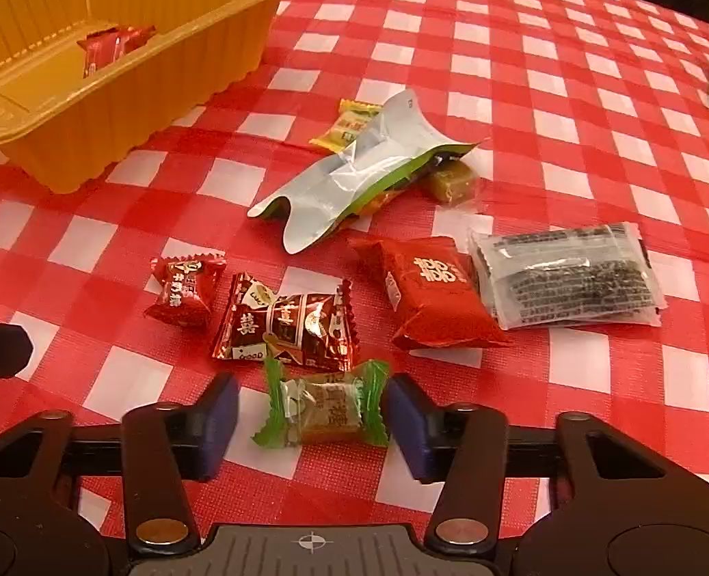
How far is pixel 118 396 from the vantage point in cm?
16.9

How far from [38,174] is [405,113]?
0.18 metres

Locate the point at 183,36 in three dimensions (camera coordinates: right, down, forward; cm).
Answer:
(-7.6, -11.4, 20.2)

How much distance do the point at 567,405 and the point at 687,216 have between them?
15.1 cm

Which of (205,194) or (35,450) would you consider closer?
(35,450)

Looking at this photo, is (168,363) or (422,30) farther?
(422,30)

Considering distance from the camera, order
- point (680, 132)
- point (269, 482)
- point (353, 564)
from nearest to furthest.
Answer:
point (353, 564) < point (269, 482) < point (680, 132)

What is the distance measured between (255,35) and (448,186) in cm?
15.0

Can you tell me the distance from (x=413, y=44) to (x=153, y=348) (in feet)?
0.91

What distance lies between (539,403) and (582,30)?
36.6cm

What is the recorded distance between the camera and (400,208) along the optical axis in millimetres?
229

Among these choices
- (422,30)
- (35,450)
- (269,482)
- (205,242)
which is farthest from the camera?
(422,30)

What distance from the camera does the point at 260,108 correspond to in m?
0.28

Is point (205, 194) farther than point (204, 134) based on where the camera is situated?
No

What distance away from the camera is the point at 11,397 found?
16.4cm

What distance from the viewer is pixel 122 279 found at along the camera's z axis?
0.655 ft

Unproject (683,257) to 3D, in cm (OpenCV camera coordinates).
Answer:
(16.9, -1.3, 22.2)

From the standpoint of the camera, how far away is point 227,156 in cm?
24.5

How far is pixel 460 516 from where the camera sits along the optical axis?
0.208ft

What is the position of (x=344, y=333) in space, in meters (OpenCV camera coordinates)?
(-0.004, 0.016, 0.178)

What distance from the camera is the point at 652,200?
24.7cm

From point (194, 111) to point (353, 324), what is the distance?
17.2 centimetres

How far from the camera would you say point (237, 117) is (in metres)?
0.27
